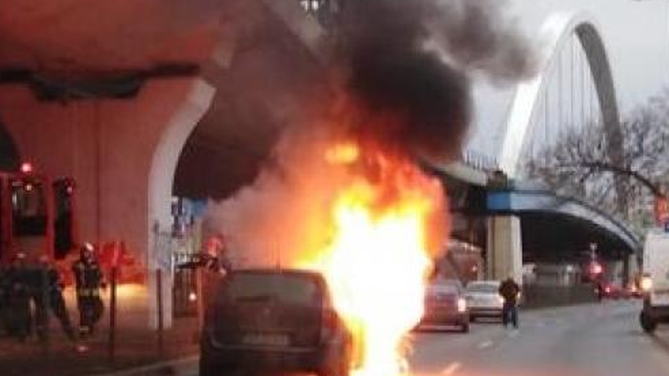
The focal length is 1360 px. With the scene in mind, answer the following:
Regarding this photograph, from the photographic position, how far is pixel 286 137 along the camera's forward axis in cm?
3874

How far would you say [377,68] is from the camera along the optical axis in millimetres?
29975

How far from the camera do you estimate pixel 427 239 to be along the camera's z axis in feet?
132

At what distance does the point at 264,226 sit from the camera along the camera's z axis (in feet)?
132

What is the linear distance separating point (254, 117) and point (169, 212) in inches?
343

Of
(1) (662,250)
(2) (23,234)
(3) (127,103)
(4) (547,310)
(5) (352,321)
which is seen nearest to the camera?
(5) (352,321)

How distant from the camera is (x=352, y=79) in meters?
30.9

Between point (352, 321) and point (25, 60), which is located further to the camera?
point (25, 60)

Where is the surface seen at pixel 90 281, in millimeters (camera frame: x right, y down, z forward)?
(-3970, 1525, 21898)

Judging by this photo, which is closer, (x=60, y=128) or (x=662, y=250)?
(x=60, y=128)

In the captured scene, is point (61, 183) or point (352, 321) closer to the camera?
point (352, 321)

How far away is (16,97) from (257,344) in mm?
15634

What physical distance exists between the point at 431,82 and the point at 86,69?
7.48 meters

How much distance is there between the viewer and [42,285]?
16.4 m

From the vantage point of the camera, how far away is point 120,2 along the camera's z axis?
24.2 meters

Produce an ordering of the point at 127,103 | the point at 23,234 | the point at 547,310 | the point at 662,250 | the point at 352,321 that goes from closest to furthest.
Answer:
the point at 352,321 → the point at 23,234 → the point at 127,103 → the point at 662,250 → the point at 547,310

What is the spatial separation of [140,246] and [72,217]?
12.6ft

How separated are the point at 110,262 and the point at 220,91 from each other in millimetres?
8398

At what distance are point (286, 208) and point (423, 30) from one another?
10.7 meters

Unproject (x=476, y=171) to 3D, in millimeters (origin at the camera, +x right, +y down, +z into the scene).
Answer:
(6704, -765, 64522)

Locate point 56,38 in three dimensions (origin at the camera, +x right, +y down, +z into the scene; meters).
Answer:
(-5.35, -2.88, 25.99)

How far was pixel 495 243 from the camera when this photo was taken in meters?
71.4

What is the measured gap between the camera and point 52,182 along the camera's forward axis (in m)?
24.6
